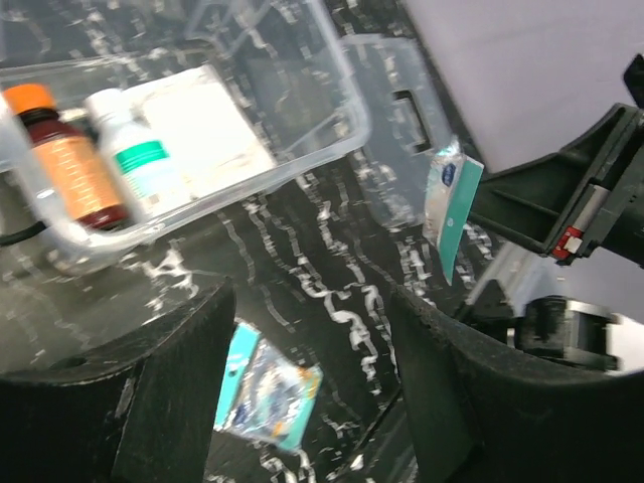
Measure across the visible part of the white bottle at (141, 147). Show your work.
Actual span ~ 3.6 cm
Edge pixels: (110, 164), (158, 139)
Span in the image = sqrt((158 - 110)**2 + (164 - 139)**2) = 54 px
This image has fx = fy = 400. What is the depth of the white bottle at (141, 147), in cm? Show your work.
Distance from the camera = focal length * actual span / span in the image = 400 * 3.6 / 54 = 26.7 cm
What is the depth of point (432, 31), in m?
0.60
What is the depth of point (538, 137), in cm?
59.1
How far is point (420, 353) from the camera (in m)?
0.10
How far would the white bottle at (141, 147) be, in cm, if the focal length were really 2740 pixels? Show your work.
Distance from the camera = focal length * actual span / span in the image = 2740 * 3.6 / 54 = 182.7 cm
